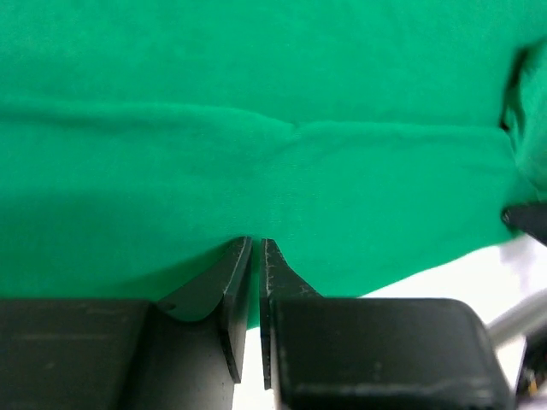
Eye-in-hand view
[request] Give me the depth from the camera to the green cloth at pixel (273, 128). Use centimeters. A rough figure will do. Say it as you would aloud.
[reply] Sixteen centimetres
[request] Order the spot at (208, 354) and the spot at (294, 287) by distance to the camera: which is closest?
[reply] The spot at (208, 354)
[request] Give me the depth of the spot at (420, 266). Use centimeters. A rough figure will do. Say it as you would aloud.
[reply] Twenty-four centimetres
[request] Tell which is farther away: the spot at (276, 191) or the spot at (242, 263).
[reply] The spot at (276, 191)
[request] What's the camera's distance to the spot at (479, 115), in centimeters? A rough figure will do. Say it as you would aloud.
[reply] Twenty-four centimetres
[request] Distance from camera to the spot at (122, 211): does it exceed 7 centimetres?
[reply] Yes
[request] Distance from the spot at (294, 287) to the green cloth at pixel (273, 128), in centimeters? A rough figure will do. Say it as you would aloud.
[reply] Nine centimetres
